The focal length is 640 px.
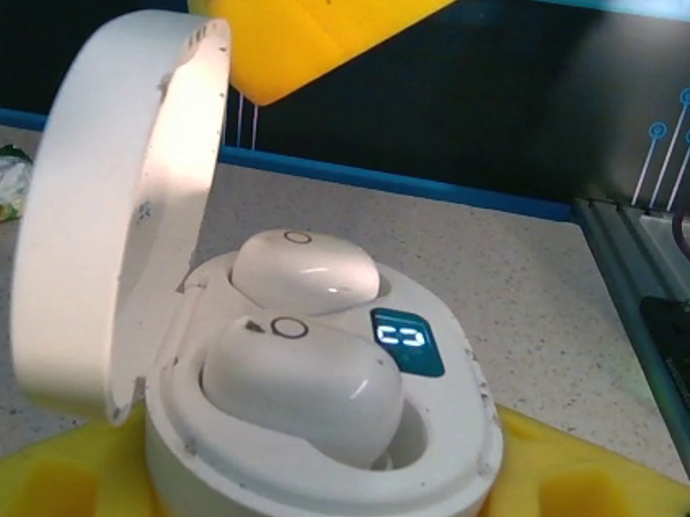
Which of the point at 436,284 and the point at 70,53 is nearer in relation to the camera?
the point at 436,284

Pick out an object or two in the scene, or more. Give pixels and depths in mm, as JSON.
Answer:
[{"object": "white charging case", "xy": [322, 478], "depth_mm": 56}, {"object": "lit display", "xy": [408, 343], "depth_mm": 79}]

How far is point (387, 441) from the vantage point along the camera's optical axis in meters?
0.07

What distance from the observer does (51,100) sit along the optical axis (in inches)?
29.45

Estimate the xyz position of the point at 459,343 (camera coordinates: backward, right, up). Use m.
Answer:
(-0.081, 0.014, -0.010)

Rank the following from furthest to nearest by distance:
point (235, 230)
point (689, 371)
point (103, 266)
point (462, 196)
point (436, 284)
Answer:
point (462, 196), point (235, 230), point (436, 284), point (689, 371), point (103, 266)

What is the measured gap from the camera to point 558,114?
668 mm

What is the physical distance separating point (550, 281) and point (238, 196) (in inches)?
11.33

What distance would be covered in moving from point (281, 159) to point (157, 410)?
2.227 ft

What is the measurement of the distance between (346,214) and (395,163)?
152 millimetres

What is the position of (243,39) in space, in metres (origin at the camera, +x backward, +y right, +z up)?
(-0.101, -0.016, 0.036)

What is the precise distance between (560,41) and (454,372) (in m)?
0.64

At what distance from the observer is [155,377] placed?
0.07 m

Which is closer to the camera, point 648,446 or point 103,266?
point 103,266

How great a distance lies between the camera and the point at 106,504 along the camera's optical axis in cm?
6.2

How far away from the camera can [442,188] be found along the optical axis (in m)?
0.72

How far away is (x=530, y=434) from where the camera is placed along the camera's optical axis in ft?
0.25

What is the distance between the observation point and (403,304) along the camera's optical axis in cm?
8.9
